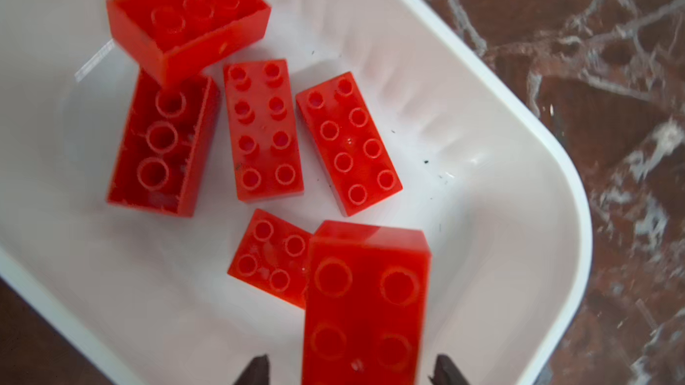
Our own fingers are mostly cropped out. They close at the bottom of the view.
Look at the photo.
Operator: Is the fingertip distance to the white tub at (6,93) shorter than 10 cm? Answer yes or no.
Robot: No
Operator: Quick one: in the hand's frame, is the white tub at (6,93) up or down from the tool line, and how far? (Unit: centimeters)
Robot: 5.9 cm up
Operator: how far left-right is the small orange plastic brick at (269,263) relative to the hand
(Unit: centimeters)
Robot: 3.7 cm to the left
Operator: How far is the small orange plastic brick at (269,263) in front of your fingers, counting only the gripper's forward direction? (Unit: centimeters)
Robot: Around 6.3 cm
